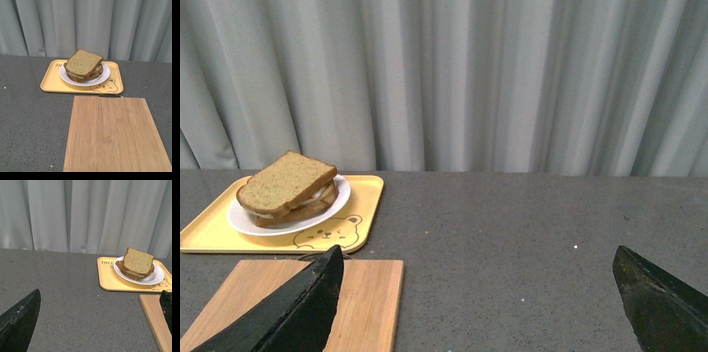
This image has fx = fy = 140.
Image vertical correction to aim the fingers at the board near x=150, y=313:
down
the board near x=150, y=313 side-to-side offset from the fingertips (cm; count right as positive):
+18.5
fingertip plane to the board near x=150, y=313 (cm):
22.2
